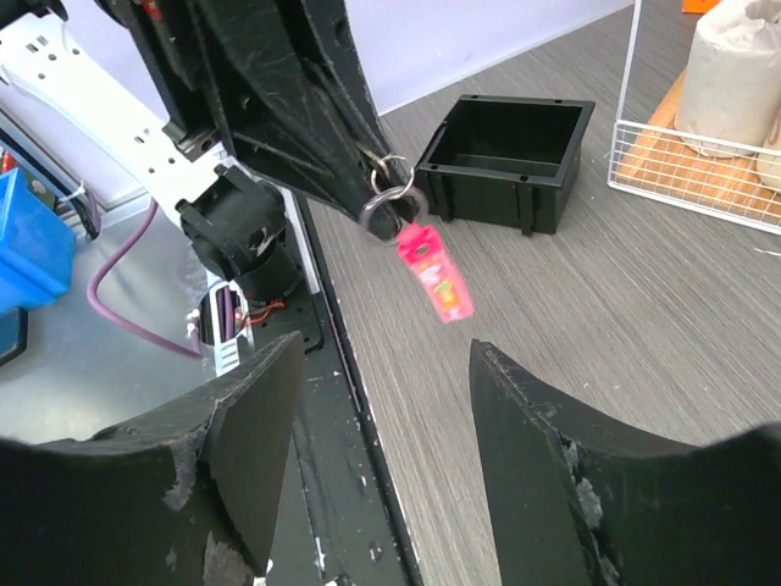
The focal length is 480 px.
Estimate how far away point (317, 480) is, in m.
0.395
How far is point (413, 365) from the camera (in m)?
0.435
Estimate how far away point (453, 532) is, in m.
0.348
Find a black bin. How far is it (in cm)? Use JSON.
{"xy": [519, 180], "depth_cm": 42.3}
